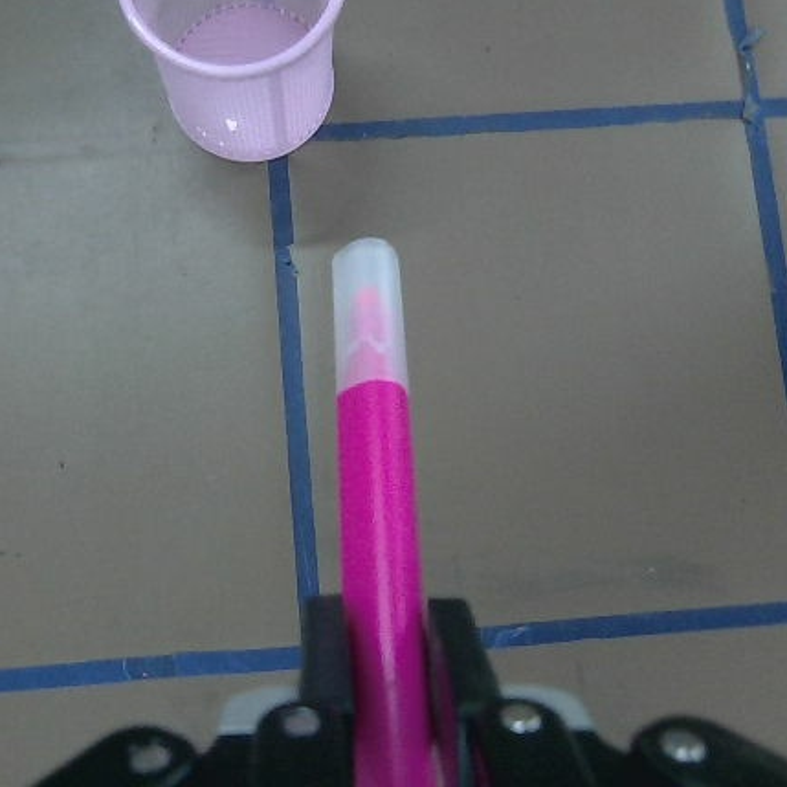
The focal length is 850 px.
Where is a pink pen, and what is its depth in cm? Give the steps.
Position in the image: (378, 492)
Edges: (342, 515), (415, 511)
Apparent size = √((415 − 342)² + (515 − 511)²) = 73 px
True size ≈ 1.4 cm
Distance from the camera = focal length × true size ÷ apparent size = 850 × 1.4 ÷ 73 = 16.3 cm
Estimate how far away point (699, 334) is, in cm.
41.0
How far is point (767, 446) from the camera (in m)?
0.40
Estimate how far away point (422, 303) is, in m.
0.41
